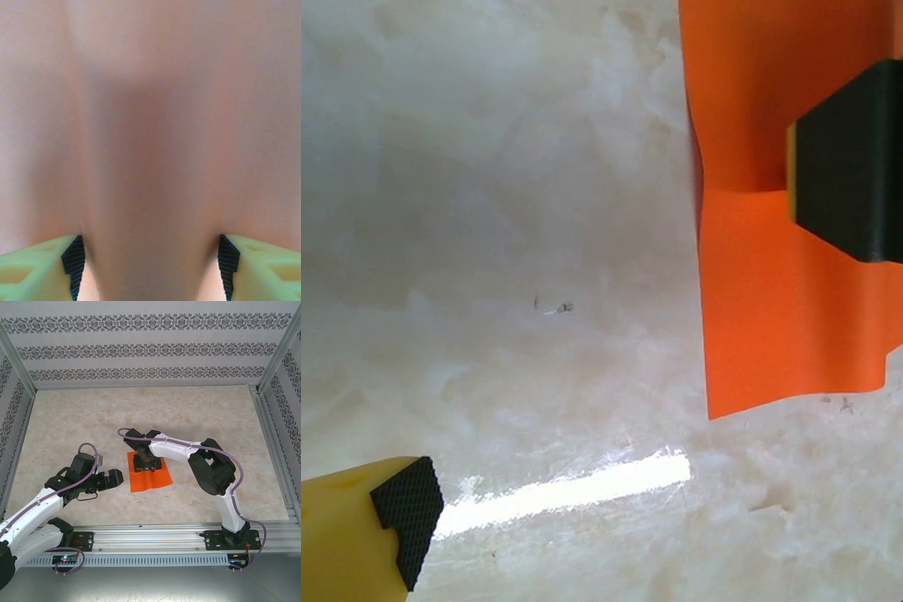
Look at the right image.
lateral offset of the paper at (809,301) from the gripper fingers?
Right 2.3 in.
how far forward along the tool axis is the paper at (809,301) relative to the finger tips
5.2 in.
